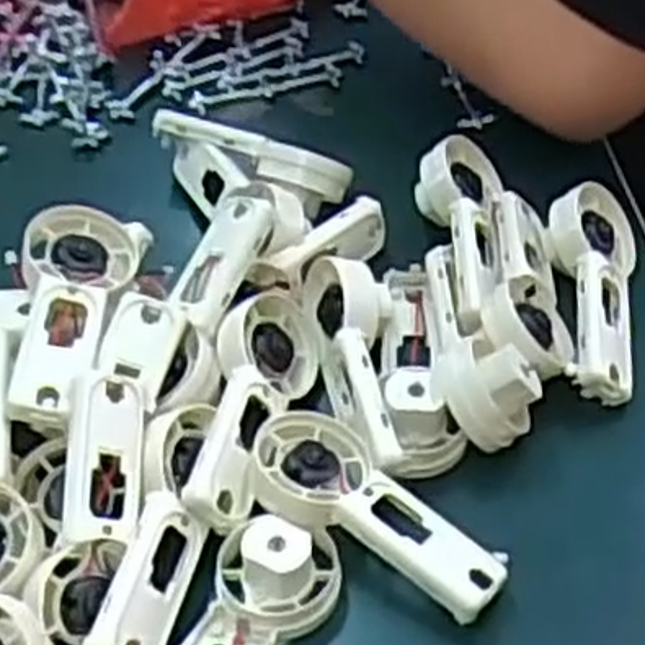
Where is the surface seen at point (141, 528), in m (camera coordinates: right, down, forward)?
(-0.057, 0.065, 0.385)

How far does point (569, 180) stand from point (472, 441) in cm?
12.2

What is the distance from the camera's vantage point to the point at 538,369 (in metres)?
0.420

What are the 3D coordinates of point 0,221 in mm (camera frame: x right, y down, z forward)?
(-141, -45, 543)

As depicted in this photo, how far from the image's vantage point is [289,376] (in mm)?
442

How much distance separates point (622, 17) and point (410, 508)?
0.710 feet

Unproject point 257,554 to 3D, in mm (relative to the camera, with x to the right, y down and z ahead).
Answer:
(-20, 73, 377)

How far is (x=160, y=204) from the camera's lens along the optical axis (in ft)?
1.803

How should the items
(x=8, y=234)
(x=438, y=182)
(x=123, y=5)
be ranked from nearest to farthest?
1. (x=438, y=182)
2. (x=8, y=234)
3. (x=123, y=5)

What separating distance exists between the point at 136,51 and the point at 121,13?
21mm

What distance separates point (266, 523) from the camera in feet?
1.250

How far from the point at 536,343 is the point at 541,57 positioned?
20.5 cm

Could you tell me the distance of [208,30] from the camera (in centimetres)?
59.6

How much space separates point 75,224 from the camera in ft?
1.468

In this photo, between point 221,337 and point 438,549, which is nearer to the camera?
point 438,549

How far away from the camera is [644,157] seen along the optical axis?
0.538 meters

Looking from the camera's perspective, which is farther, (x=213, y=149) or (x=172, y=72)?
(x=172, y=72)

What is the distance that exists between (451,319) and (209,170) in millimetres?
135

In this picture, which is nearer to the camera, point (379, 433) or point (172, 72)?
point (379, 433)

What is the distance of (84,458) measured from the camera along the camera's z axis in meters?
0.385

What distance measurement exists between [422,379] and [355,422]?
28mm

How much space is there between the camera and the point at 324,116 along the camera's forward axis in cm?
55.9

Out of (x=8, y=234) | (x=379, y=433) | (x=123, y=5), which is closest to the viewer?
(x=379, y=433)
